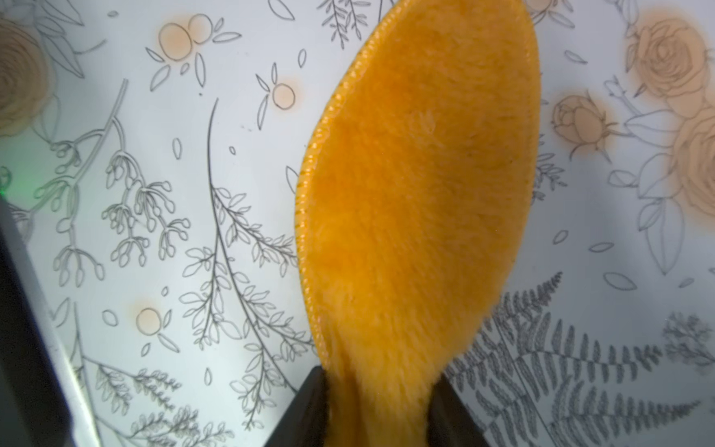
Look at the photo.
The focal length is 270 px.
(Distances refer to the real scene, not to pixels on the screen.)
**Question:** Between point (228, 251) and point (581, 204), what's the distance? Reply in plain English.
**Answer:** Close to 127mm.

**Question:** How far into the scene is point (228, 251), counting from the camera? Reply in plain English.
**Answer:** Around 100mm.

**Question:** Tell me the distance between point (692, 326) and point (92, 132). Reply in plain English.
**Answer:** They're about 224mm apart.

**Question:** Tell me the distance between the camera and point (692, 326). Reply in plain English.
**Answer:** Close to 91mm.

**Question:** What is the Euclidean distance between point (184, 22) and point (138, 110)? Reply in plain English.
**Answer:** About 33mm.

